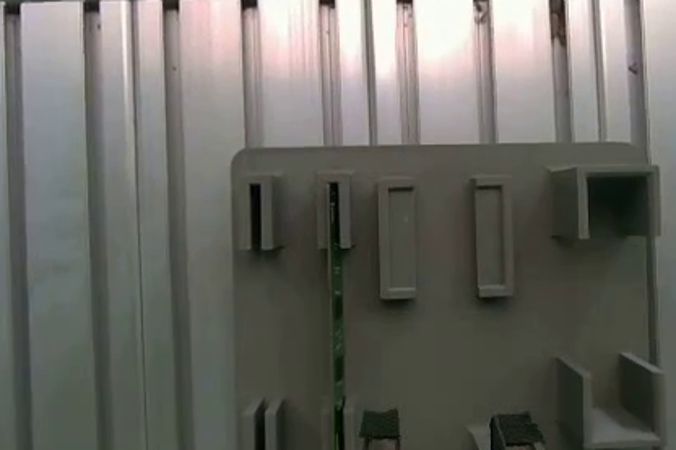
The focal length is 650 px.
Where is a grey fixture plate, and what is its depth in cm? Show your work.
Position in the image: (496, 260)
Edge pixels: (236, 361), (649, 354)
Size in pixels = √((649 − 236)² + (361 − 354)²) = 413 px
Real size ≈ 20.6 cm
Distance from the camera = focal length × real size ÷ size in pixels = 650 × 20.6 ÷ 413 = 32.4 cm
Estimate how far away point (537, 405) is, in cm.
32.1
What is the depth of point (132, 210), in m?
0.323
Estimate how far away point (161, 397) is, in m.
0.320
